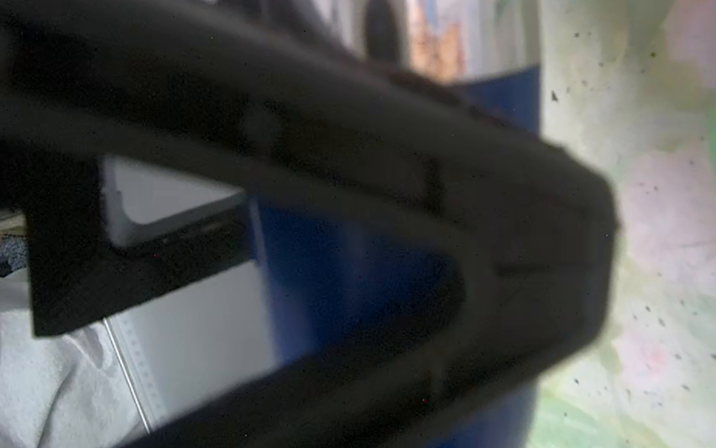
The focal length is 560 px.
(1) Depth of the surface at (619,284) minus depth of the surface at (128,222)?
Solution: 45 millimeters.
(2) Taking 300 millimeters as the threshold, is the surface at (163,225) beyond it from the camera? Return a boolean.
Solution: False
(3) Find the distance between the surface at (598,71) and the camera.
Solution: 149 millimeters.
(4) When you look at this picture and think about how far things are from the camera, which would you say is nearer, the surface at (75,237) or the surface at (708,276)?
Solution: The surface at (75,237).
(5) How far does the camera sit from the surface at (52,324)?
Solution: 117 millimeters.
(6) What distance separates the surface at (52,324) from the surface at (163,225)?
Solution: 25 millimeters.
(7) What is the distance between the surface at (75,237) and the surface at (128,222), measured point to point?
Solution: 11 millimeters.
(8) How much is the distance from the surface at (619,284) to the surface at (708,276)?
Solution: 27 millimeters.
